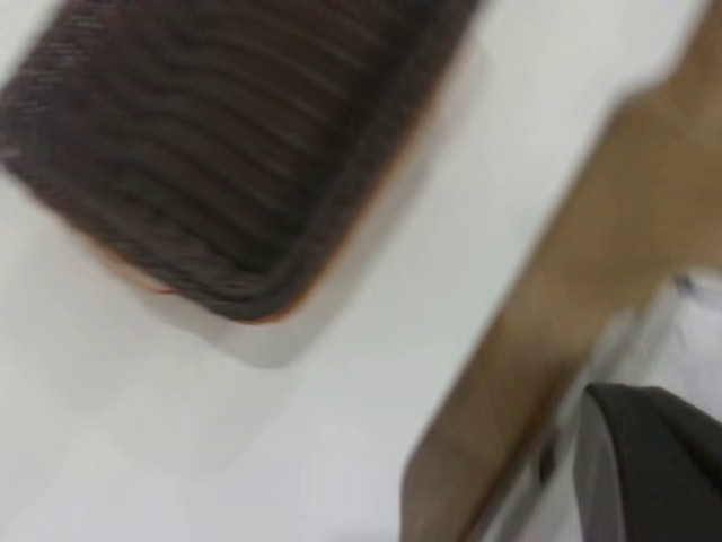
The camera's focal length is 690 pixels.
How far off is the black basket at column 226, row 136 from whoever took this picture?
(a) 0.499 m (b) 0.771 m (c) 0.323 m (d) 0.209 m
(a)
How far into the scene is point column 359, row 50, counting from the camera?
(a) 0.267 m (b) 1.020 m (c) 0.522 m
(c)
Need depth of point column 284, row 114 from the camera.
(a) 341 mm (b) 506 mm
(b)
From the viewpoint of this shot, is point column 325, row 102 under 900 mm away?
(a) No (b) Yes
(b)
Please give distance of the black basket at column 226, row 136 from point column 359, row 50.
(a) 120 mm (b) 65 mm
(a)
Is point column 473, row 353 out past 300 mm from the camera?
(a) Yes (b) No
(a)
